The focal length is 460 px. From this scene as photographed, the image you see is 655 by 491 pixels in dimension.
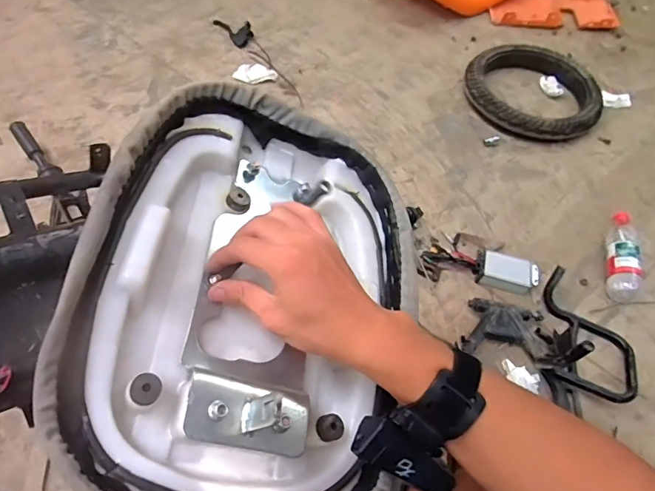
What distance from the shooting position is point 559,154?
1200 mm

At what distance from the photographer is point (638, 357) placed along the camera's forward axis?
926mm

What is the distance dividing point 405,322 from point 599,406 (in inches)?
28.99

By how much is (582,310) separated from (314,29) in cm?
104.3

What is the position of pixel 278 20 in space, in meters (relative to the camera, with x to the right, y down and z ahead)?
(-0.150, -0.676, 1.417)

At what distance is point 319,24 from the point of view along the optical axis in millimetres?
1395

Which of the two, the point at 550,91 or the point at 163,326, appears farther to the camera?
the point at 550,91

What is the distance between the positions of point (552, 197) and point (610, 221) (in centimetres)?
13.1

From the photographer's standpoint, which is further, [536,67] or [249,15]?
[249,15]

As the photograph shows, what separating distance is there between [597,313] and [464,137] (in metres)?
0.532

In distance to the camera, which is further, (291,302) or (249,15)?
(249,15)

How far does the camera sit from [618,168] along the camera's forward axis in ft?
3.859

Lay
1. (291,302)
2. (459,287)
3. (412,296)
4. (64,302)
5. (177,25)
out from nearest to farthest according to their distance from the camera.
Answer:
(64,302) < (291,302) < (412,296) < (459,287) < (177,25)

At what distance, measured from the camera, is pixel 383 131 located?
121.3 centimetres

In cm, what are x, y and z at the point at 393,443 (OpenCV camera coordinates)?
(4.4, 13.5, 31.1)

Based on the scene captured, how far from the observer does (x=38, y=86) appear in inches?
44.47

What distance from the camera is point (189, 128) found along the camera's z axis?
1.301 ft

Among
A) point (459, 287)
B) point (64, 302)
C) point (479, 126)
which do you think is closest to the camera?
point (64, 302)

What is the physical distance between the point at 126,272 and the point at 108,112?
1024 mm

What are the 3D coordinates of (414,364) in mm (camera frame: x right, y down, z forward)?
(58, 80, 311)

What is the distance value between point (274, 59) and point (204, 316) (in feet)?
3.737

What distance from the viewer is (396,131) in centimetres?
121.8

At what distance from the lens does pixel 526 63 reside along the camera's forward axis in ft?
4.290
